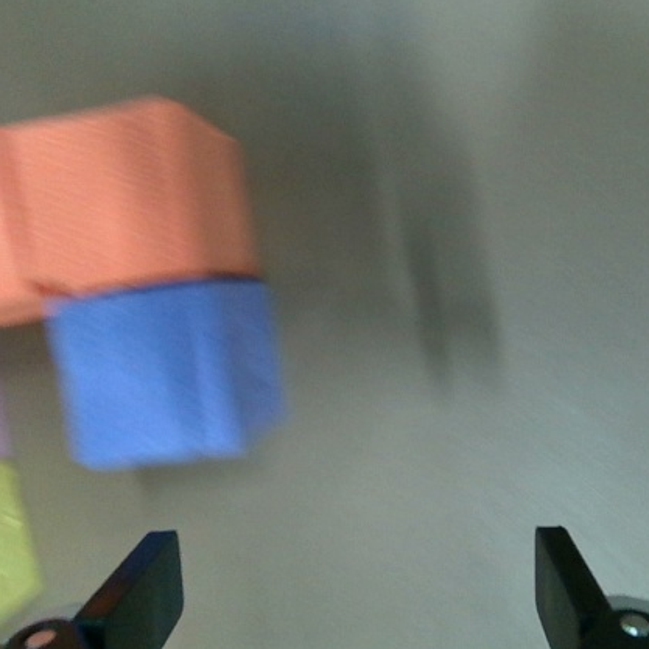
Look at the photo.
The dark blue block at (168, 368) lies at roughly 20cm from the camera.
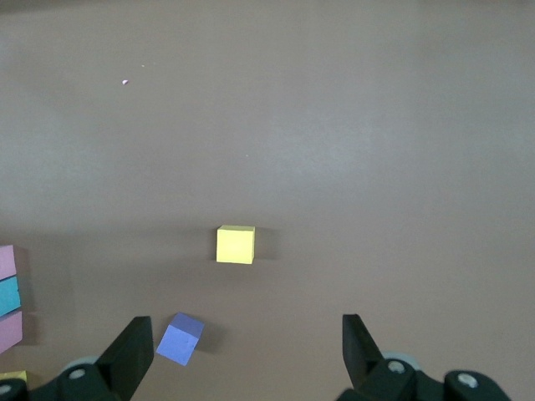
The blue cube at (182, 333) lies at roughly 58cm from the camera.
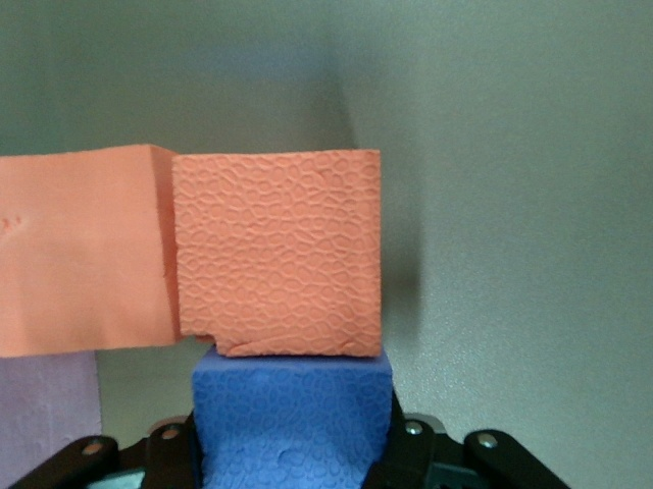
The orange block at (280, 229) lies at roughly 11cm from the camera.
